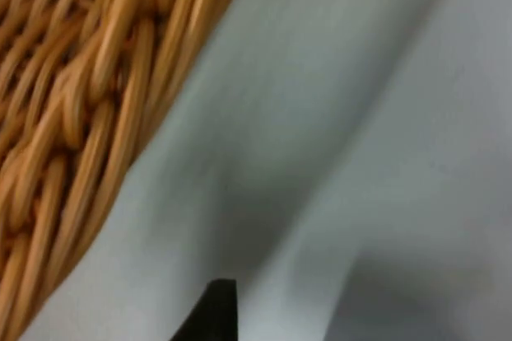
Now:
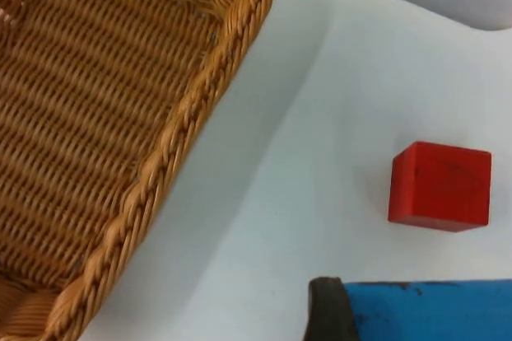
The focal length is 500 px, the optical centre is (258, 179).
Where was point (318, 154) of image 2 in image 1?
out of view
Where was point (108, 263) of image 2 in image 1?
out of view
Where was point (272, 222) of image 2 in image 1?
[427, 186]
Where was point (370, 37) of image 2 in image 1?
out of view
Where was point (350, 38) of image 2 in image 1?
out of view
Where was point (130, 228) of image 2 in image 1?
[24, 229]
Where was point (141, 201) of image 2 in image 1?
[67, 136]
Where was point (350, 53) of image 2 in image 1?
out of view
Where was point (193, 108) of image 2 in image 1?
out of view
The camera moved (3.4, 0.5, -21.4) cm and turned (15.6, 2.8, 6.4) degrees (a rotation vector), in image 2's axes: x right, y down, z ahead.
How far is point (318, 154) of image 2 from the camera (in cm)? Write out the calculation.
In image 1: out of view, so can't triangulate
Depth ~ 37.0 cm
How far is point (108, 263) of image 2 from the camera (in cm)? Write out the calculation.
In image 1: out of view, so can't triangulate
Depth ~ 28.3 cm
